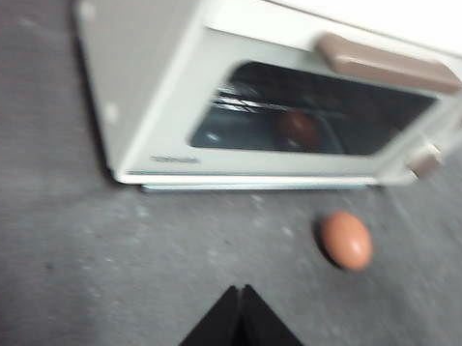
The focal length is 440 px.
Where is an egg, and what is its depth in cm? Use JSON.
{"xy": [346, 239], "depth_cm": 42.2}
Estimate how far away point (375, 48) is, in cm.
28.7
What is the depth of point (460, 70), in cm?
35.1
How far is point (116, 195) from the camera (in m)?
0.359
